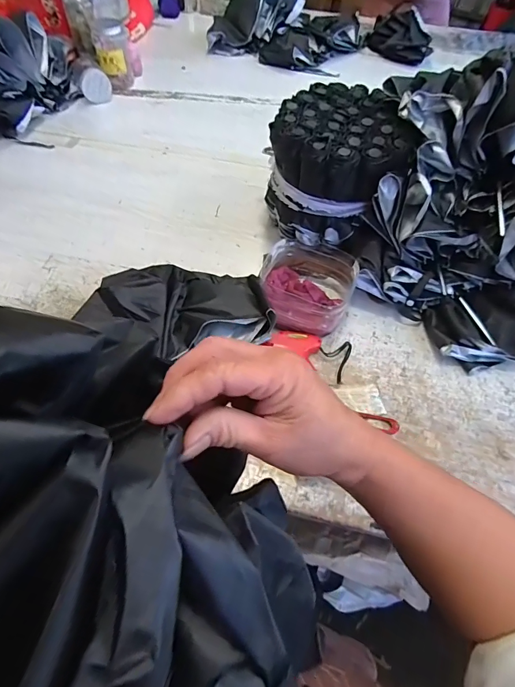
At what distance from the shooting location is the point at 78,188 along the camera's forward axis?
89.4 cm

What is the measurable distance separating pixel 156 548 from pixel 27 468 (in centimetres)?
5.7

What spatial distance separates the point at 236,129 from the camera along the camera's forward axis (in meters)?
1.20

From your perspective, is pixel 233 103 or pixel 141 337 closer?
pixel 141 337

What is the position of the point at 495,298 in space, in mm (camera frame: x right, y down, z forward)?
(424, -81, 682)

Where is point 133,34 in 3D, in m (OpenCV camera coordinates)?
(-0.476, -1.185, 1.467)

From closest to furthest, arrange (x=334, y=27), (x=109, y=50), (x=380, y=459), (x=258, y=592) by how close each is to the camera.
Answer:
1. (x=258, y=592)
2. (x=380, y=459)
3. (x=109, y=50)
4. (x=334, y=27)

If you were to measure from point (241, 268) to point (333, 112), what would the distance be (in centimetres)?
32.2

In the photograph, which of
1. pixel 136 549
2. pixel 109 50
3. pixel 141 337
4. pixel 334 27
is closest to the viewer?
pixel 136 549

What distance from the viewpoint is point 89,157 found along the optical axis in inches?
38.28

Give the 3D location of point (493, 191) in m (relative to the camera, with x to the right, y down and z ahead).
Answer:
(0.398, -0.255, 0.644)

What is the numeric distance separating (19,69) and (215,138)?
54.5 cm

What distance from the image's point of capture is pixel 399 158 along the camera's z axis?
623 mm

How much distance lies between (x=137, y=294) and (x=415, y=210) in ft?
1.57

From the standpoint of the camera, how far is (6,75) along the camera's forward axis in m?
1.03

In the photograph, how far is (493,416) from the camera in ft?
2.03

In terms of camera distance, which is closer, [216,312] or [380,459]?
[380,459]

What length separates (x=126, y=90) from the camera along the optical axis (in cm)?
117.5

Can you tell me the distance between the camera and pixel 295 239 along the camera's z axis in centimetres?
75.2

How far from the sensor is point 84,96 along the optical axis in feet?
3.70

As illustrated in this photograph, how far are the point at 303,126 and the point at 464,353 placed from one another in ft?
1.54

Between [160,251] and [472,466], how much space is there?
0.69m
